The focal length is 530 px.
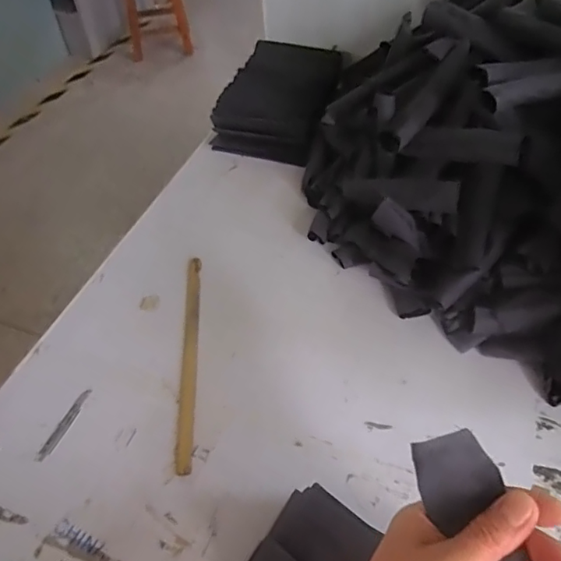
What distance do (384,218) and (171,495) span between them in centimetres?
35.4

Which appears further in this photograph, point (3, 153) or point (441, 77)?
point (3, 153)

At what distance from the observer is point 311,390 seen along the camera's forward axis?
54.2cm

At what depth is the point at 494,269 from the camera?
1.840ft

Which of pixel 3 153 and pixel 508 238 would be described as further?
pixel 3 153

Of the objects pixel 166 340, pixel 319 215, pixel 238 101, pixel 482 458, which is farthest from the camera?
pixel 238 101

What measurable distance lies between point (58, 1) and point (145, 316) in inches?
93.96

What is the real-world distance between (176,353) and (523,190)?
40.4 centimetres

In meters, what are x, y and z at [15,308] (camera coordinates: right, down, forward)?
(-0.968, 0.104, 1.940)

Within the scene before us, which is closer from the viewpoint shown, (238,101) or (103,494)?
(103,494)

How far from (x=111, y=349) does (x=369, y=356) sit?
28.0 cm

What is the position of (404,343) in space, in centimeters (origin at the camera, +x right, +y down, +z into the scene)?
(13.4, 6.8, 57.5)

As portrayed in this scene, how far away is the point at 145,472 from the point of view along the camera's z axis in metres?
0.493

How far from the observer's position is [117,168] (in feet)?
7.075

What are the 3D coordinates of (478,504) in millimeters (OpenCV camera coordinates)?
(109, 123, 292)

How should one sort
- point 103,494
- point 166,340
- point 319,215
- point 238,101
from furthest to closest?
1. point 238,101
2. point 319,215
3. point 166,340
4. point 103,494

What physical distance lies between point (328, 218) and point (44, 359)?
372 mm

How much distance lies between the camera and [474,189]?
576 millimetres

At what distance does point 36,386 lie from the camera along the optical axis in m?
0.551

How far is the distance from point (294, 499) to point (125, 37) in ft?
8.919

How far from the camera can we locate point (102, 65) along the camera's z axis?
2.526 metres

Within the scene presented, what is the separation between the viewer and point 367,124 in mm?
657

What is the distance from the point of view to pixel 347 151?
2.308ft
